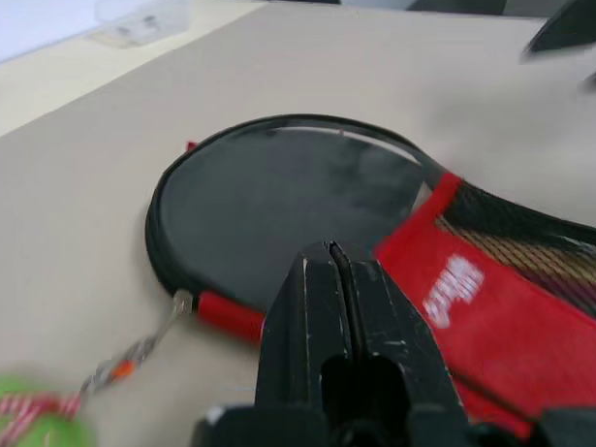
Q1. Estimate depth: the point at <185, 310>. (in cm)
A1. It's roughly 18.4 centimetres from the lens.

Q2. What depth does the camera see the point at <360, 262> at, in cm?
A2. Somewhere near 7.8 centimetres.

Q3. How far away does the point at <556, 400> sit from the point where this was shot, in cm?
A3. Roughly 12.3 centimetres from the viewpoint.

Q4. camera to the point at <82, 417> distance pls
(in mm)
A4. I'd say 147 millimetres.

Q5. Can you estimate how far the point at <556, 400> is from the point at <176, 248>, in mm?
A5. Roughly 166 millimetres.

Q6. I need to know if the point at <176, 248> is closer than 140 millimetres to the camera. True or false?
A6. False.

